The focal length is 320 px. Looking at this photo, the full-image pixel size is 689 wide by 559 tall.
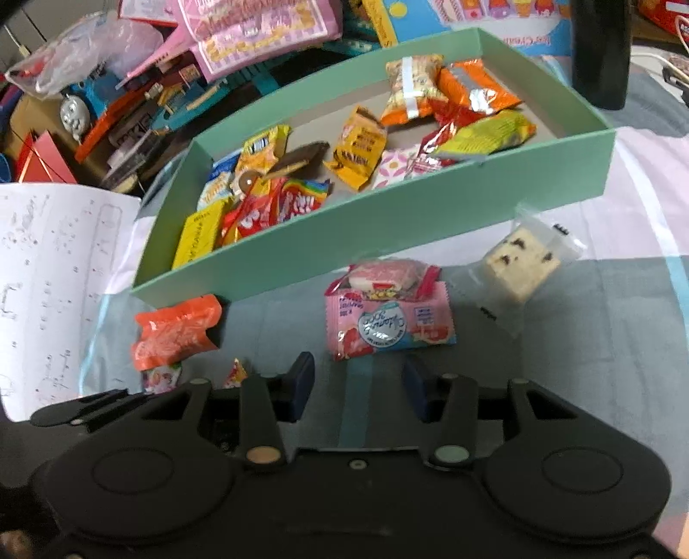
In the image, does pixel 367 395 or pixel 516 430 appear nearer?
pixel 516 430

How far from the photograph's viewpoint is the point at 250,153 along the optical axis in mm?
326

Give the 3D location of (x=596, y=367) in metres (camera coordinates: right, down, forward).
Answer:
(0.128, 0.045, 0.131)

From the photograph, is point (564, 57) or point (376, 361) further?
point (564, 57)

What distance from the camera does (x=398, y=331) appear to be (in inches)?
6.92

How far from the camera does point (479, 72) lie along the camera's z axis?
0.256m

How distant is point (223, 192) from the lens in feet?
1.069

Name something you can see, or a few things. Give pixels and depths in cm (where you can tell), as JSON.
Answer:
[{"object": "green box", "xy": [387, 214], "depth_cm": 18.2}, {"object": "black cylinder", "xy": [600, 51]}, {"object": "pink packet", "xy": [387, 326], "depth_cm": 17.8}, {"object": "orange packet", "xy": [176, 331], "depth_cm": 23.8}, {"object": "pink-red snack", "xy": [387, 275], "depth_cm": 18.9}]

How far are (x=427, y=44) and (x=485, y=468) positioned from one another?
0.383m

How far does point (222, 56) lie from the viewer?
0.340 meters

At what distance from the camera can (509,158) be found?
0.492 feet

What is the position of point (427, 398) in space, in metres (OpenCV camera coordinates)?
(0.021, 0.035, 0.091)

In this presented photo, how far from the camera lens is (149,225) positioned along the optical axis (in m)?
0.409

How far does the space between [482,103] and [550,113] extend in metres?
0.063

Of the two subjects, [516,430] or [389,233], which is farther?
[389,233]

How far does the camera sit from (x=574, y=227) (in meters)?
0.172

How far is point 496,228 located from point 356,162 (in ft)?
0.399

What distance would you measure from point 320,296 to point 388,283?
5.7cm
